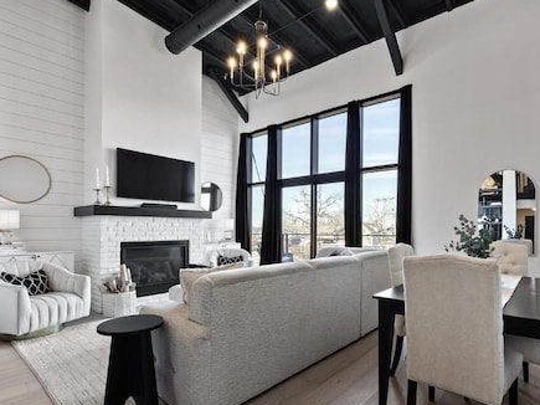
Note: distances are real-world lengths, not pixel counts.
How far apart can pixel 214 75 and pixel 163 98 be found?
2043 millimetres

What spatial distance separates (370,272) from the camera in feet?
10.4

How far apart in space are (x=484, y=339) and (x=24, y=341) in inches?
160

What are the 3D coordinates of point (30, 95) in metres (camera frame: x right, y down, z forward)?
(-3.26, -1.45, 4.88)

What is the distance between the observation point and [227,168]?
25.0 feet

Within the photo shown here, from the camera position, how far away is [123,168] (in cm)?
502

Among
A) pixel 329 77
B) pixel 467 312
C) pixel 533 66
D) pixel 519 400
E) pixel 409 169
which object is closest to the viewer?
pixel 467 312

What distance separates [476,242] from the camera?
226cm

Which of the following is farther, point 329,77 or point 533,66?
point 329,77

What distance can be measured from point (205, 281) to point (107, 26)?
188 inches

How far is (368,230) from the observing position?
548 centimetres

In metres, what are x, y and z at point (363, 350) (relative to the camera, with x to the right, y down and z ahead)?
(0.87, 1.38, 2.82)

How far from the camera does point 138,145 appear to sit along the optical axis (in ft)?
17.3

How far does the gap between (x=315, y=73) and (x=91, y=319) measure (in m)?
5.57

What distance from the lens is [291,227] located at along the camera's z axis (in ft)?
22.3

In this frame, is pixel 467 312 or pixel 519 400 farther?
pixel 519 400

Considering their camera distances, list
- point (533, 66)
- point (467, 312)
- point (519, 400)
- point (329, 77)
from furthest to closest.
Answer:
point (329, 77), point (533, 66), point (519, 400), point (467, 312)

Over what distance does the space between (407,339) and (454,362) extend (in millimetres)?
241

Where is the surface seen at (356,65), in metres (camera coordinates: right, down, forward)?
(1.57, -2.40, 5.80)

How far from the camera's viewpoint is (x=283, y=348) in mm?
2248

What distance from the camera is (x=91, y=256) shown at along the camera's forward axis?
4.85 meters

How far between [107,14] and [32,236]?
10.9 ft
